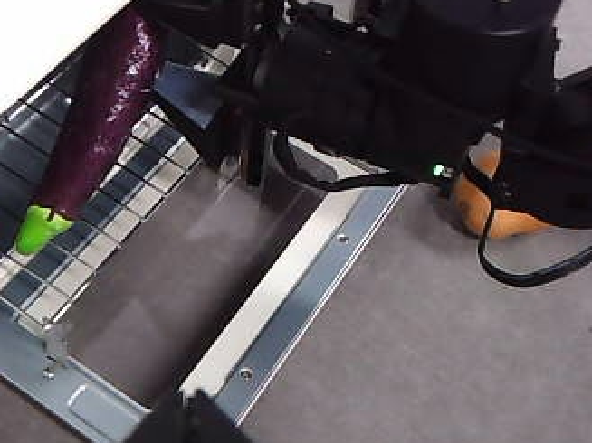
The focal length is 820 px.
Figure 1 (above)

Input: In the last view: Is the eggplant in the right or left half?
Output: left
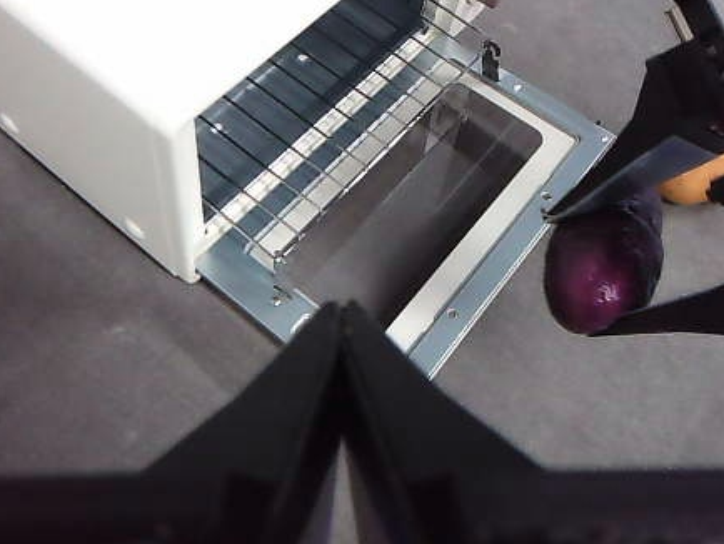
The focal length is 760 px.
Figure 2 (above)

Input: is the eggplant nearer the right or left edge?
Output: right
